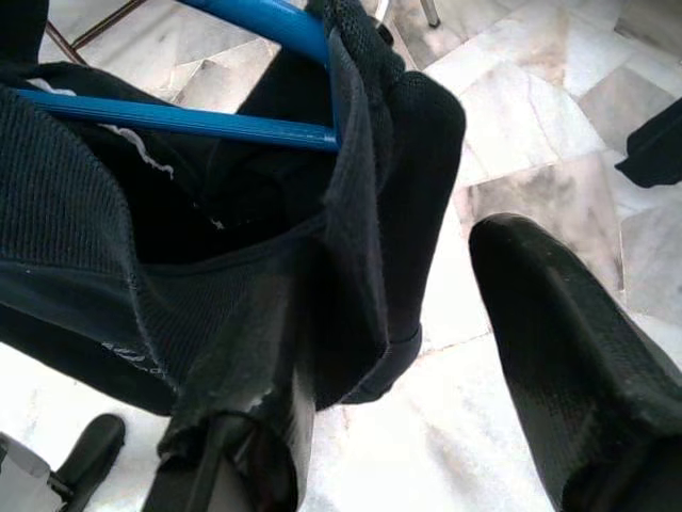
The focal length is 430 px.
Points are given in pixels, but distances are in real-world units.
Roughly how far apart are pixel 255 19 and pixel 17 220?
0.266 ft

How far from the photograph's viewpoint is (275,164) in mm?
150

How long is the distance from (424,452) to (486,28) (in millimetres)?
1080

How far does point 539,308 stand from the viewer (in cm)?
6.9

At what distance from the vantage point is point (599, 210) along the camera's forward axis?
0.922 metres

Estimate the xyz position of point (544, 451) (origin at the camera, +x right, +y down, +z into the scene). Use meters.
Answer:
(0.032, 0.032, 0.067)

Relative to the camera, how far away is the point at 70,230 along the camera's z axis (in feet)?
0.356

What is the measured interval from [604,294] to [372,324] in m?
0.040

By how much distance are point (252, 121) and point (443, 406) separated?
0.740 metres

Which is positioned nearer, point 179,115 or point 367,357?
point 367,357

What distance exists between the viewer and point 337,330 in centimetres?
8.7

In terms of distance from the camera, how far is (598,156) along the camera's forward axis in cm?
97.8

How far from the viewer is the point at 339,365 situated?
0.294ft

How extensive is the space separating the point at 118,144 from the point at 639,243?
1.019 meters

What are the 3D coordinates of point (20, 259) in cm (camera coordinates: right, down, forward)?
(-8.1, 0.2, 10.8)

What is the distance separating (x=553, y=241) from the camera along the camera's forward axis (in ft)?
0.259

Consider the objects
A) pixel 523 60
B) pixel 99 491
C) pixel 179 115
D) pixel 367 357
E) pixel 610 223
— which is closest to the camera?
pixel 367 357

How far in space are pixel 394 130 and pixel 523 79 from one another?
3.760ft

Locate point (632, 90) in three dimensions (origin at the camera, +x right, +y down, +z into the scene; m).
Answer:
(0.729, -0.402, 1.060)

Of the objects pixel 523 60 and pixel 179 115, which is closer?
pixel 179 115

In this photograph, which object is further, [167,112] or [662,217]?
[662,217]

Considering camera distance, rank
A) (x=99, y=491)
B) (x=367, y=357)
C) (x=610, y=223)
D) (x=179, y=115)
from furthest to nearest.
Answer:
1. (x=610, y=223)
2. (x=99, y=491)
3. (x=179, y=115)
4. (x=367, y=357)

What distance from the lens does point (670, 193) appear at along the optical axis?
3.084 feet
